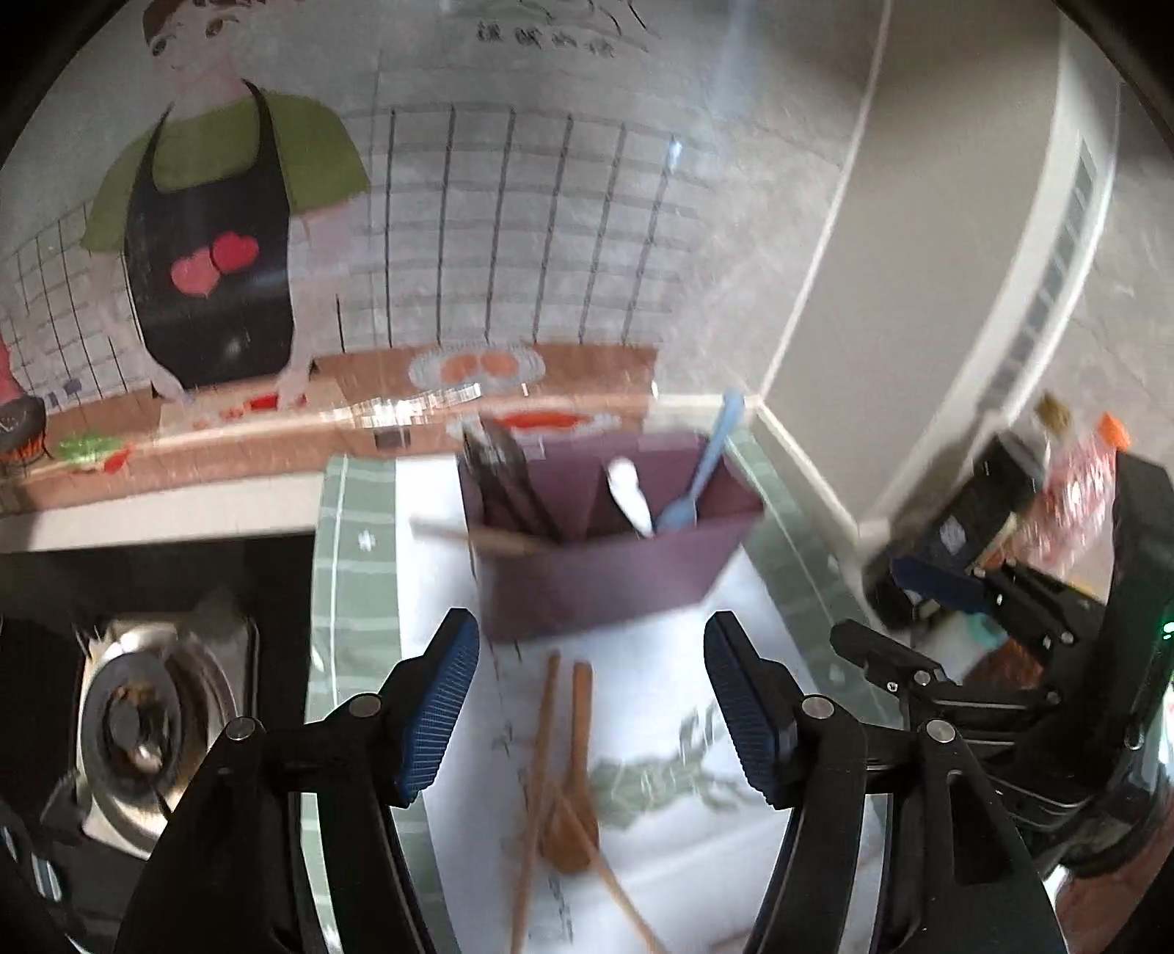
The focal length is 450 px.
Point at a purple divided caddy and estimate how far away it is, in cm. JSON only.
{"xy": [605, 577], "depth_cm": 26.8}
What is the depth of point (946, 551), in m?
0.291
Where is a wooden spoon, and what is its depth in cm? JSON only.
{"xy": [560, 846], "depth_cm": 20.6}
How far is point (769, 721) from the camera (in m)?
0.071
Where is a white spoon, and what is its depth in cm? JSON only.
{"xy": [621, 472], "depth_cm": 29.9}
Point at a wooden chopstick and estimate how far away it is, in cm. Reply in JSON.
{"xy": [605, 872], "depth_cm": 19.8}
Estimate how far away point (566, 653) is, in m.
0.304
